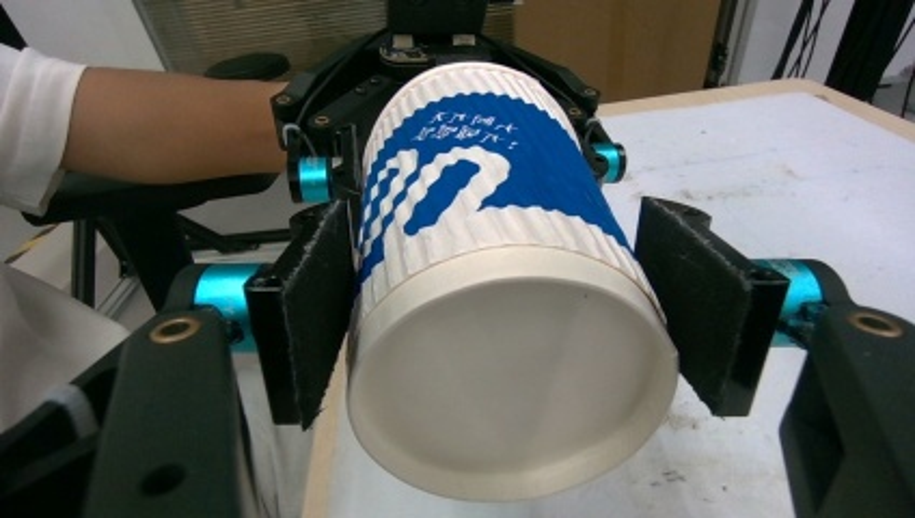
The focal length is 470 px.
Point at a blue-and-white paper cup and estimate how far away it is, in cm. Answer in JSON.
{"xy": [512, 355], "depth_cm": 7.6}
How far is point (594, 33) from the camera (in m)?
1.715
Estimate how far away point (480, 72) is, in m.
0.120
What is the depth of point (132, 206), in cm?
41.0
